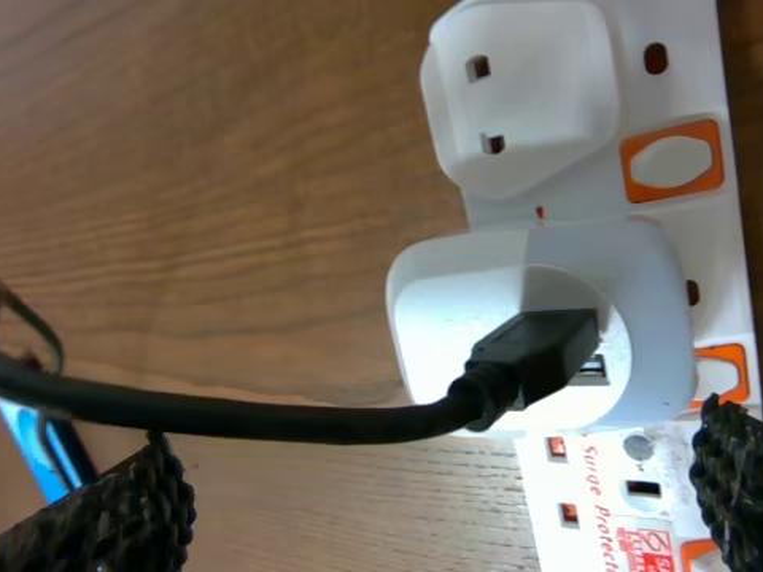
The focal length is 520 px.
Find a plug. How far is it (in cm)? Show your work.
Location: (517, 65)
Edge pixels: (428, 110), (615, 79)
Span in pixels = sqrt((615 - 428)**2 + (110 - 79)**2) = 190 px
Real span ~ 4.7 cm
Depth = focal length * real span / span in pixels = 520 * 4.7 / 190 = 12.9 cm
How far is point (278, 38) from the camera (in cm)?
19.1
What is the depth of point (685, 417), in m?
0.13
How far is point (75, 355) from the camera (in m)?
0.32
